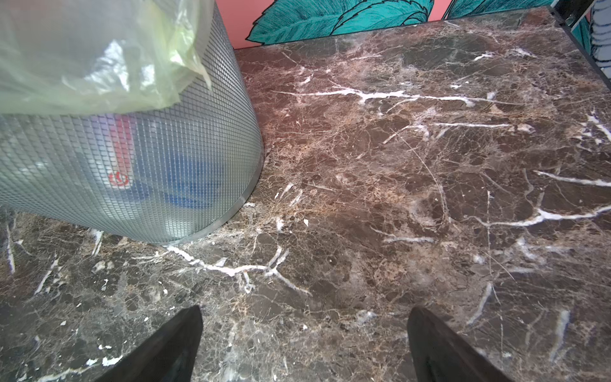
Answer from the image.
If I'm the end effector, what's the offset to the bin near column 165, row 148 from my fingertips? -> 10.0 centimetres left, 4.6 centimetres up and 9.8 centimetres forward, relative to the hand.
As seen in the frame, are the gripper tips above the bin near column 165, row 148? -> No.
